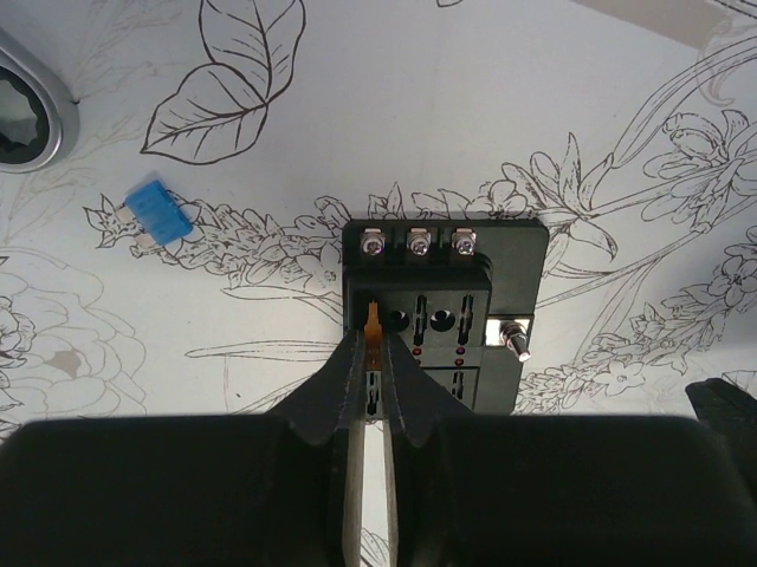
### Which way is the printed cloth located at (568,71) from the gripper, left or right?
Right!

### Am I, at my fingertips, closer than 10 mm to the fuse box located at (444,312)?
No

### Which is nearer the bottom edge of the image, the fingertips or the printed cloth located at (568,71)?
The fingertips are nearer the bottom of the image than the printed cloth located at (568,71).

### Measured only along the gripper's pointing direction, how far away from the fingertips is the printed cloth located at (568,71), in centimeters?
Something like 5.6 cm.

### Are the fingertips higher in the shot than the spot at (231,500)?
Yes.

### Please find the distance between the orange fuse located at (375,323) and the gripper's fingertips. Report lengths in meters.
It's 0.010 m.

